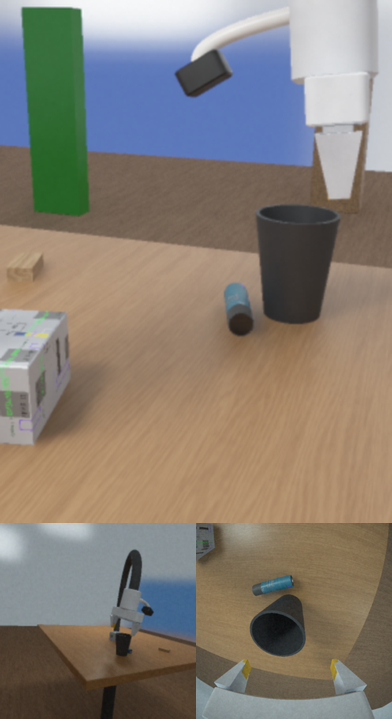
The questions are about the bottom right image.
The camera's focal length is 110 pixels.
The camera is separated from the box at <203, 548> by 124 millimetres.
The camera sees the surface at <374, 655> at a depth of 1061 millimetres.
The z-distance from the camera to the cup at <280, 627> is 187 millimetres.
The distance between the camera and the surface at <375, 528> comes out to 101 millimetres.
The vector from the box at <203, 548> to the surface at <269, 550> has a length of 137 millimetres.
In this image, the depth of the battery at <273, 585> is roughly 166 millimetres.
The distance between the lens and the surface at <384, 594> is 695 millimetres.
